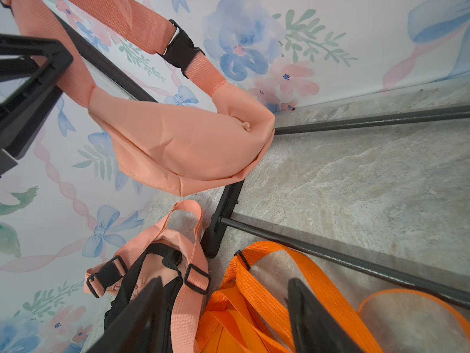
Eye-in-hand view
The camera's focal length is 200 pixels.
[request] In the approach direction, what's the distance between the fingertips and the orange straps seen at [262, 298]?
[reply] Estimated 95 mm.
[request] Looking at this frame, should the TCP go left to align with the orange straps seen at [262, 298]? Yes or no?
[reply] no
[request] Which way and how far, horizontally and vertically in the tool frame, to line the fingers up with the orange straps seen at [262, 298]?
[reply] Move the gripper 42 mm to the right and 149 mm down.
